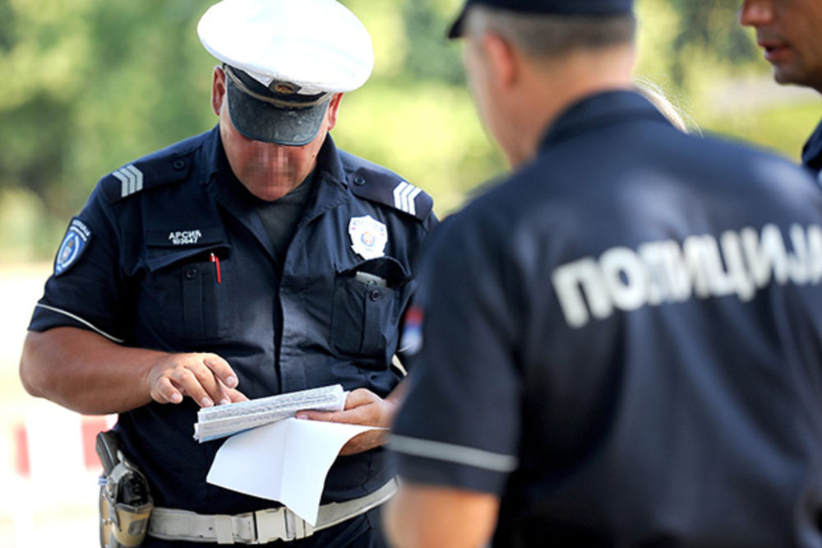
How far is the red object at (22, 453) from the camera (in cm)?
1171.9
